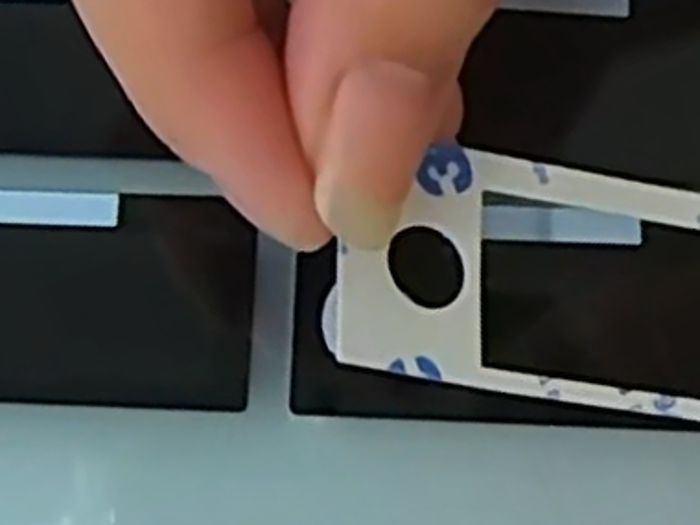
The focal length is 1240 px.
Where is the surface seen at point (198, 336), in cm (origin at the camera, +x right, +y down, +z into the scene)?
(-1.9, 0.9, 15.0)

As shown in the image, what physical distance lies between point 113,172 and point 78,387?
29 mm

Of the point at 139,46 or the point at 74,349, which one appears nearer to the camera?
the point at 139,46

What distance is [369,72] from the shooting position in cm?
12.2

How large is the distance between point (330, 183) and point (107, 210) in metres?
0.043

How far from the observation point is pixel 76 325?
0.491 feet

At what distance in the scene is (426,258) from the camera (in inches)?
5.30

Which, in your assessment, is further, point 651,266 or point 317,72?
point 651,266

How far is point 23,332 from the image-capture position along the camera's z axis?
149 mm

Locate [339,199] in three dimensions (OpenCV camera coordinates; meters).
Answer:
(-0.001, -0.006, 0.123)

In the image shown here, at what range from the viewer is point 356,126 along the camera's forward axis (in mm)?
122

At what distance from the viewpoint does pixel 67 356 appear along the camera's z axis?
0.148 meters

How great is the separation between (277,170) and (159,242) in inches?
1.43

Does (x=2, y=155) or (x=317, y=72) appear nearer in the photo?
(x=317, y=72)

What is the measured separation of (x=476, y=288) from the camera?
0.135 metres

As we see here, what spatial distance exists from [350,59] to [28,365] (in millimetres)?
57

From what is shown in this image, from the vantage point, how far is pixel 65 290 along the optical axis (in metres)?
0.151

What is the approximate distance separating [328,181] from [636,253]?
48mm

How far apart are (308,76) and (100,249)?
1.76 inches

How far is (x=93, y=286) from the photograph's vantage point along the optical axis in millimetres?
151

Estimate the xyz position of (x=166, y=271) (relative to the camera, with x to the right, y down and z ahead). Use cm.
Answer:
(-2.3, 0.1, 15.3)
